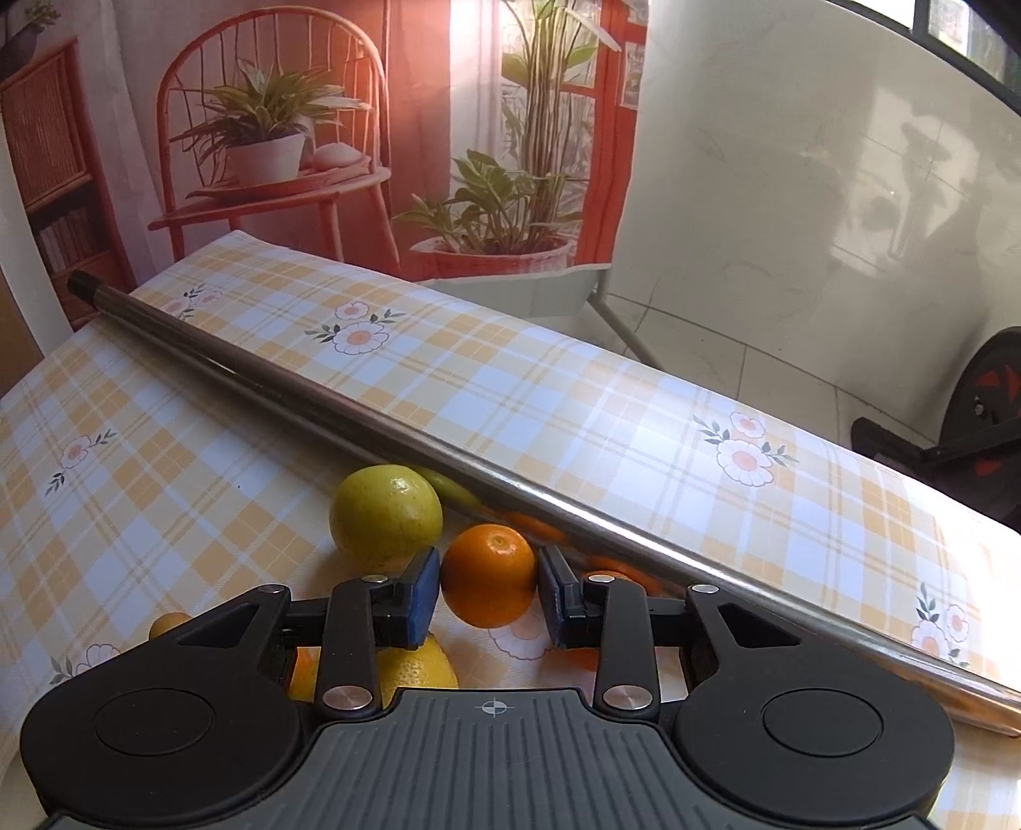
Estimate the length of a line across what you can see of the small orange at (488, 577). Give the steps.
Physical size ≈ 3.3 cm
Edges: (488, 523), (488, 629)
Size in the image = 629 - 523 = 106 px
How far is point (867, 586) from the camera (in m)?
0.197
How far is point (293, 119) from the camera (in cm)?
61.7
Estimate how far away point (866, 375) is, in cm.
100.0
